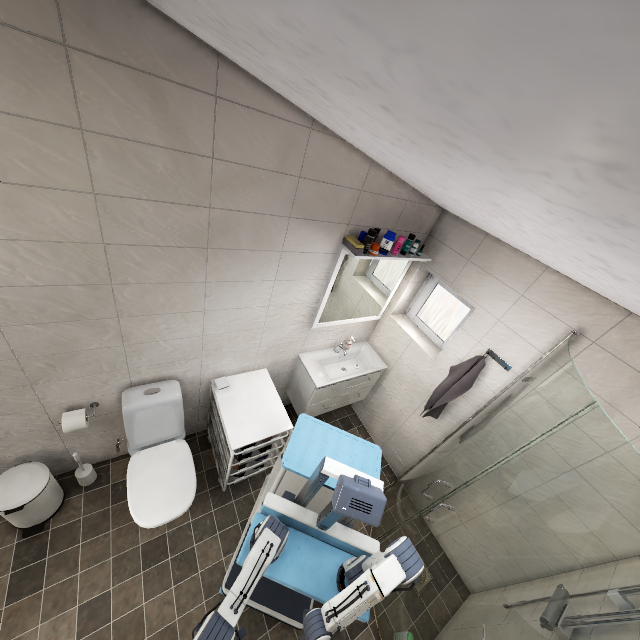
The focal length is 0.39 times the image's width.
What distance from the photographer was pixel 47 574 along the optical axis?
1540 mm

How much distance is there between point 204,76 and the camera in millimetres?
914

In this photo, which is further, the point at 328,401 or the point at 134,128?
the point at 328,401

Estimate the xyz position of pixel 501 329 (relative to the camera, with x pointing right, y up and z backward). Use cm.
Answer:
(116.1, -6.1, -171.8)

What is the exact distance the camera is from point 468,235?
5.998 feet

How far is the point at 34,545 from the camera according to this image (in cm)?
160.7

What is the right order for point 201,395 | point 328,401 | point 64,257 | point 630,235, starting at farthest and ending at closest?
point 328,401, point 201,395, point 64,257, point 630,235

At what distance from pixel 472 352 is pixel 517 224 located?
1339 mm

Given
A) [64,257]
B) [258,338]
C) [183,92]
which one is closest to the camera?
[183,92]

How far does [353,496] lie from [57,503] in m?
2.093

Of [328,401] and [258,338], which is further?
[328,401]

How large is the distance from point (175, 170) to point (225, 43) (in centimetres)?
50.4

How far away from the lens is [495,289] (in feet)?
5.654

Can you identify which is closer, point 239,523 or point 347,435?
point 347,435

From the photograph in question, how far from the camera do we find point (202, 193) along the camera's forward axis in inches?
45.16

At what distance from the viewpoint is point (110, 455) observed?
202.0cm

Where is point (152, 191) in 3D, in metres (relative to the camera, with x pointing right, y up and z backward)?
(-0.660, 0.507, -1.059)

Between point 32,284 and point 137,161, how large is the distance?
659 mm

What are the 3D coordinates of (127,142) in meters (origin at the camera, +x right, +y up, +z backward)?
(-0.668, 0.616, -0.932)

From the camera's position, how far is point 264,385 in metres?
2.062

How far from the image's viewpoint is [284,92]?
927 mm

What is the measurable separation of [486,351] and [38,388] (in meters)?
2.605

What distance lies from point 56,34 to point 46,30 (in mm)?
19
